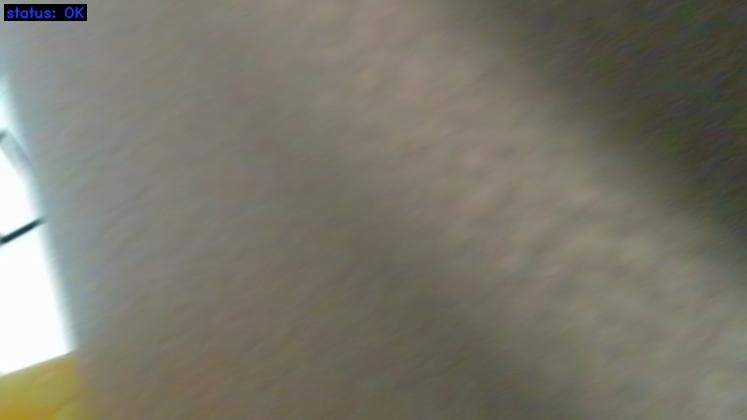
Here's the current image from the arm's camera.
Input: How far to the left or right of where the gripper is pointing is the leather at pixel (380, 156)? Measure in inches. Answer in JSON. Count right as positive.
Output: {"right_in": 0.1}
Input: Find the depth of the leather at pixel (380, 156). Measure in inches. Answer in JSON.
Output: {"value_in": 1.8}
